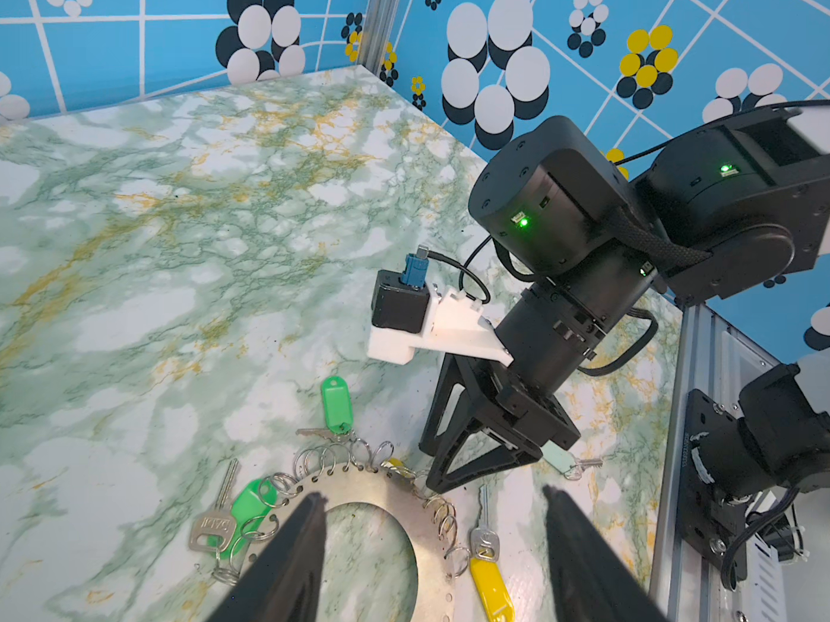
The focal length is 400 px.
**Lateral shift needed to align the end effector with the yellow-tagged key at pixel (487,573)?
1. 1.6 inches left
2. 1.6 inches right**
2. 1.6 inches right

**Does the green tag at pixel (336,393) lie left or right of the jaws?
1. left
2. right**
1. left

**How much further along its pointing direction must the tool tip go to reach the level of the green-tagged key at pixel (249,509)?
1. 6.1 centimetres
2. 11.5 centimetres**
2. 11.5 centimetres

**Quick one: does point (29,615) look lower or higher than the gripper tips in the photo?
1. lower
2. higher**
1. lower

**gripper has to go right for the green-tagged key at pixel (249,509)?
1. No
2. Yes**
1. No

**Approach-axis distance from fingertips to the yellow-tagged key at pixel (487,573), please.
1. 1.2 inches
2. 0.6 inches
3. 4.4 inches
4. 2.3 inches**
3. 4.4 inches

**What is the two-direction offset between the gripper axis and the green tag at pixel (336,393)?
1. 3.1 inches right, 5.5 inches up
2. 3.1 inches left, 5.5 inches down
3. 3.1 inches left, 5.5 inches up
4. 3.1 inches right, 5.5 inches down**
2. 3.1 inches left, 5.5 inches down

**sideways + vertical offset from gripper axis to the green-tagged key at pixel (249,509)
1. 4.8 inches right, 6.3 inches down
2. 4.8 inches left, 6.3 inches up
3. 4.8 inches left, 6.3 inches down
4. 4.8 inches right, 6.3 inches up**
3. 4.8 inches left, 6.3 inches down

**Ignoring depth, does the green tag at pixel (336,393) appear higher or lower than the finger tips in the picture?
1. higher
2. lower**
1. higher

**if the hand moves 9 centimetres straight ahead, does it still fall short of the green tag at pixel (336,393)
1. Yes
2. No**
1. Yes

